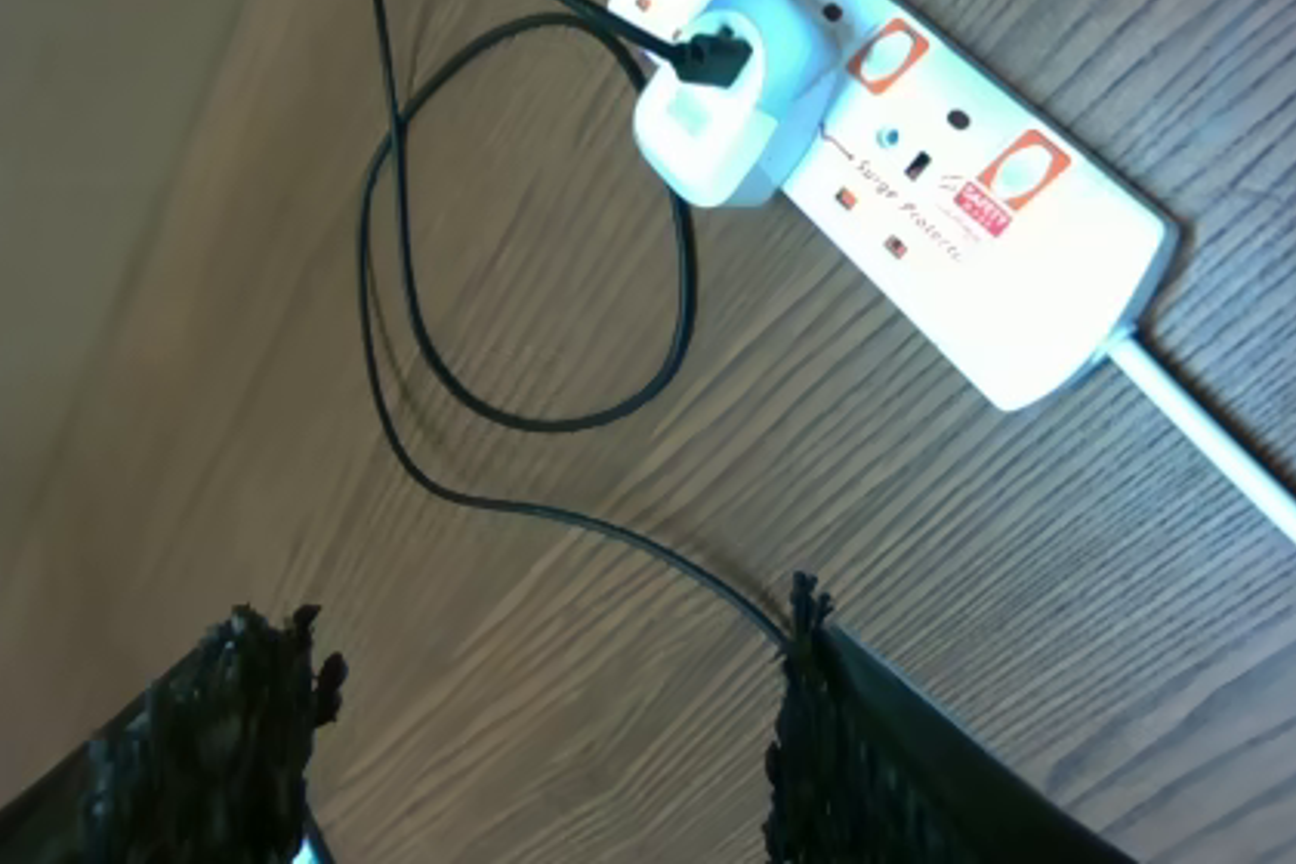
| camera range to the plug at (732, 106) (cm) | 30.4 |
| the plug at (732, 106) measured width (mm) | 69 |
